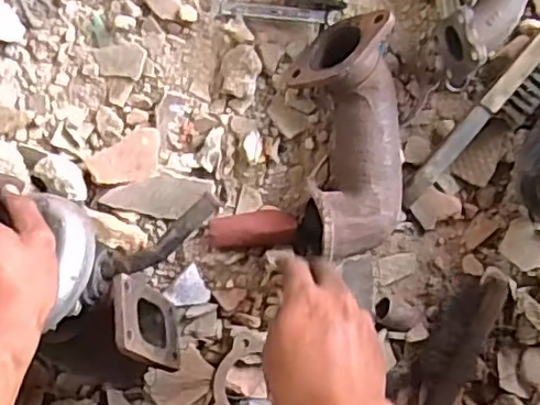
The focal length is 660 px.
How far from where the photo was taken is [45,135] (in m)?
0.641

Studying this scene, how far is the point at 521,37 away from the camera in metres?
0.648

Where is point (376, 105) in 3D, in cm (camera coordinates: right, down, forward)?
(9.9, -9.0, 60.3)

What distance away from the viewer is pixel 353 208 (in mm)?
581

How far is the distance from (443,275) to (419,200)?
0.088m

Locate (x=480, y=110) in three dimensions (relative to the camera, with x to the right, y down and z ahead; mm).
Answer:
(203, -89, 620)

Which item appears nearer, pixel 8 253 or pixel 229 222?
pixel 8 253

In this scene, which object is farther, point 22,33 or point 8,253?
point 22,33

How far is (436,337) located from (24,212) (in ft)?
1.305

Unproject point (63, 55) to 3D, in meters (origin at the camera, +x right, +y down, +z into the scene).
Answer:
(-0.198, -0.141, 0.648)

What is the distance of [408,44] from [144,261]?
0.339 metres

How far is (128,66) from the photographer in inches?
25.29

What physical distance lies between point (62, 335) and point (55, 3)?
0.315m

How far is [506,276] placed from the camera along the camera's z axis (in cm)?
66.2

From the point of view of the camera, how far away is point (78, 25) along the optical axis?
0.648 m

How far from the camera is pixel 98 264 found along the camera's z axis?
0.546m

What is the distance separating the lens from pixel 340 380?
0.421 metres

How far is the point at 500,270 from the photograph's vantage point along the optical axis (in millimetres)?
673

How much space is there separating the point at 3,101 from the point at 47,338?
23.5 cm

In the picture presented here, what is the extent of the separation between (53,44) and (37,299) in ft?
0.958

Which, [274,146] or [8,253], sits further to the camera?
[274,146]
